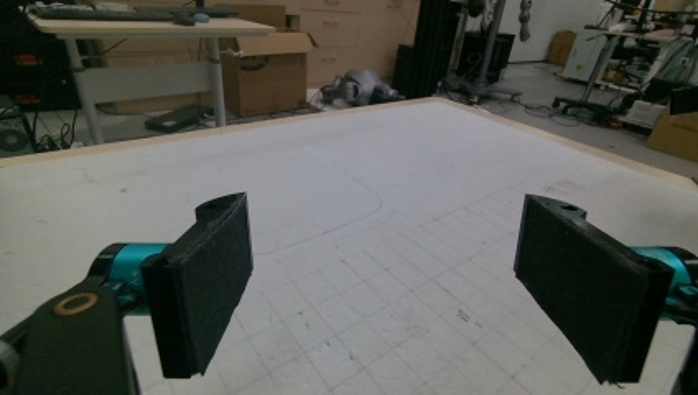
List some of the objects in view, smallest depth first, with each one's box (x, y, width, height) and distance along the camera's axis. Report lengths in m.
white desk: [0, 100, 698, 295], 0.274 m
white desk: [30, 16, 245, 127], 1.531 m
black computer tower: [0, 0, 81, 112], 2.076 m
brown cardboard box: [221, 31, 92, 86], 2.352 m
metal stand: [553, 36, 66, 87], 3.063 m
black computer tower: [392, 44, 21, 51], 3.145 m
metal stand: [461, 0, 61, 100], 3.414 m
black computer tower: [456, 33, 59, 51], 3.629 m
brown cardboard box: [547, 31, 29, 36], 4.792 m

